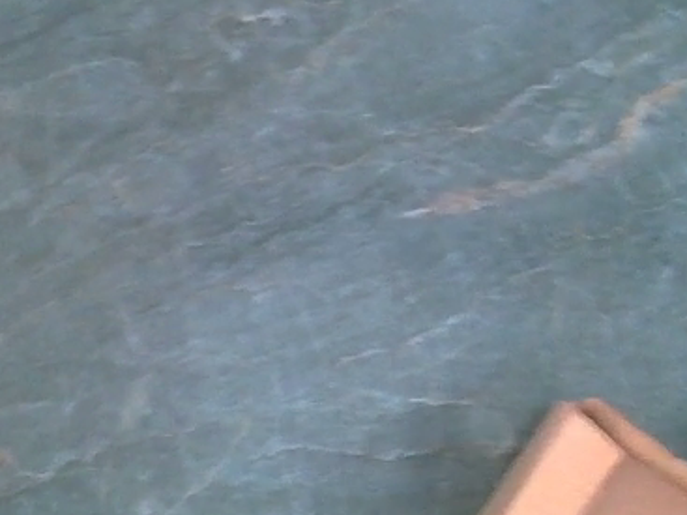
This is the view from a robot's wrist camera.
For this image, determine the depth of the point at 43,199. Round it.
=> 35 cm
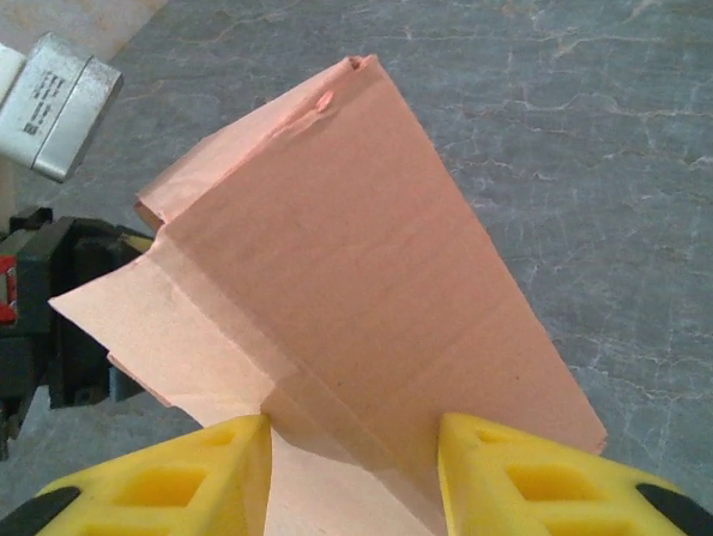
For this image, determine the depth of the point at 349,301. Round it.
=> 8 cm
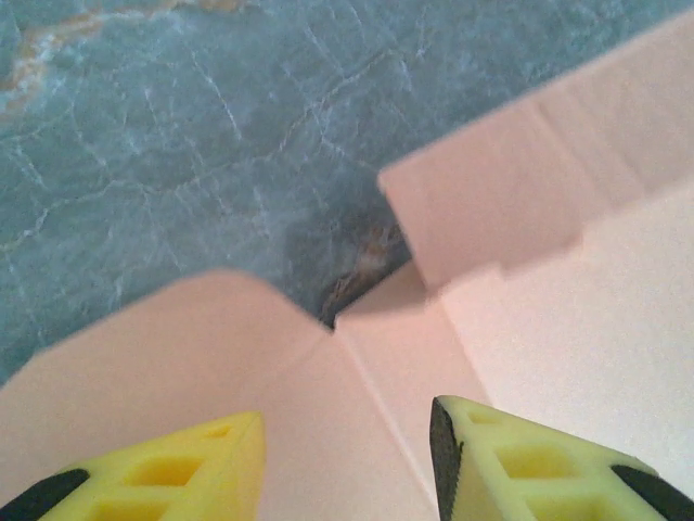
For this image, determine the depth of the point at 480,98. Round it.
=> 19 cm
